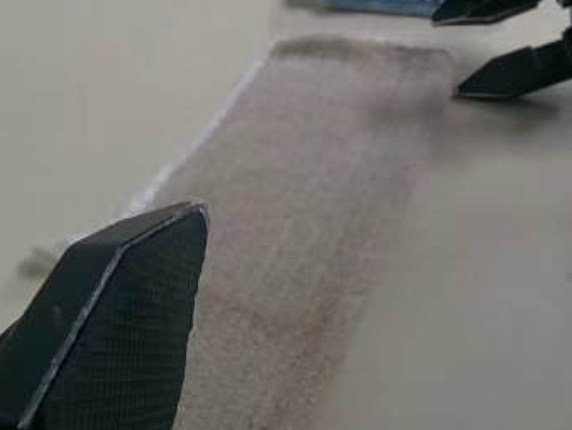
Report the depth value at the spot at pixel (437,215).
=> 11.4 inches
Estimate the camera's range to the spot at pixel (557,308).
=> 9.6 inches
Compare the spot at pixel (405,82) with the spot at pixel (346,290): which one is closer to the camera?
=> the spot at pixel (346,290)
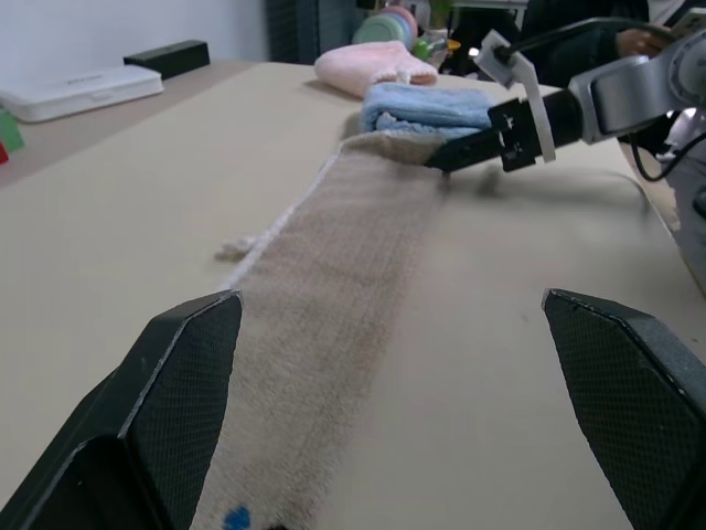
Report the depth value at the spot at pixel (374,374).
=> 8.8 inches
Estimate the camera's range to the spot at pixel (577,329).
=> 3.5 inches
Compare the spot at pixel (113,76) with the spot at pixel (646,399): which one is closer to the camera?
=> the spot at pixel (646,399)
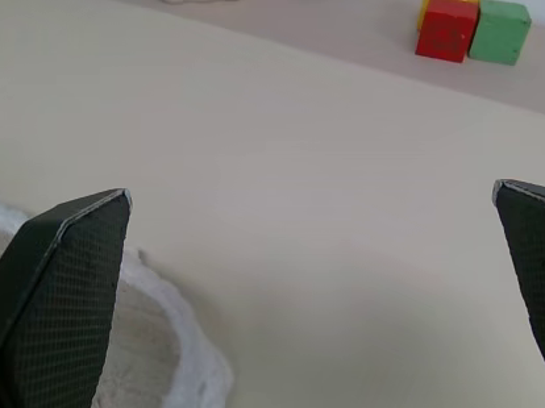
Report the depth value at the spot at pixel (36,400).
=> 2.5 inches
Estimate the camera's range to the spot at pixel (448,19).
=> 16.3 inches
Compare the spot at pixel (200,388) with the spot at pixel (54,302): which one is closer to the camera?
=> the spot at pixel (54,302)
